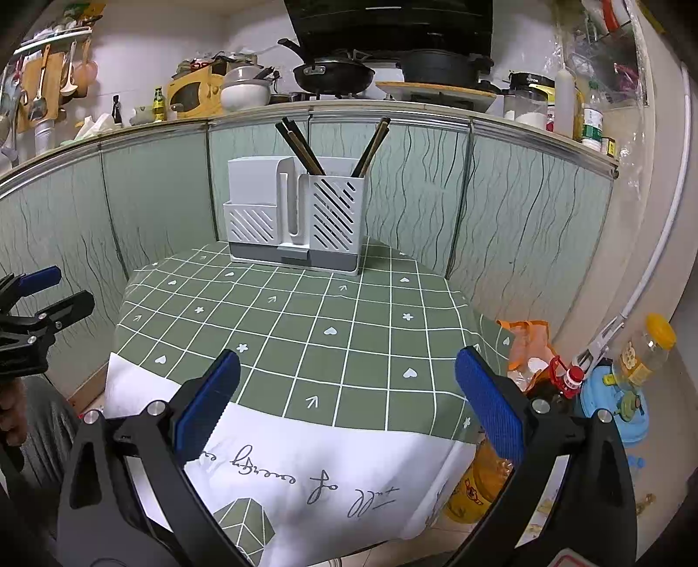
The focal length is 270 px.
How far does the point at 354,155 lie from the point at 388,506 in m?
0.745

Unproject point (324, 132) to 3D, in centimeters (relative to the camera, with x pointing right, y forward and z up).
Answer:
(-6.2, 68.0, 41.6)

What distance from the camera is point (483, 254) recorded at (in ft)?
2.156

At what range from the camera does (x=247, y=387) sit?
0.247 meters

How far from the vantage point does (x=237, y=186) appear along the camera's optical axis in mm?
418

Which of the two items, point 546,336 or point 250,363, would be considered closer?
point 250,363

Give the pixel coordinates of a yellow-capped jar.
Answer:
(646,353)

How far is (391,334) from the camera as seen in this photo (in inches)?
12.96

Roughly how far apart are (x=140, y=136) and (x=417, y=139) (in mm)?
830

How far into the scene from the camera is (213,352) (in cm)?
28.2

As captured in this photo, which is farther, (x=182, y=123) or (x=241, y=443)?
(x=182, y=123)

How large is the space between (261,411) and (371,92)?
4.266ft

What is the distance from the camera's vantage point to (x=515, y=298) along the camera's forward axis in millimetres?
671

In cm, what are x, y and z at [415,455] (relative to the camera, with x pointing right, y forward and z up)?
(6.4, 20.2, -16.2)

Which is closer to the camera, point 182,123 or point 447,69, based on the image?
point 447,69

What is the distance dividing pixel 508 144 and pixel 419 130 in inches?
8.95

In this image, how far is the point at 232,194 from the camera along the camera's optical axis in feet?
1.402

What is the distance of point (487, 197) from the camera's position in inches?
23.02
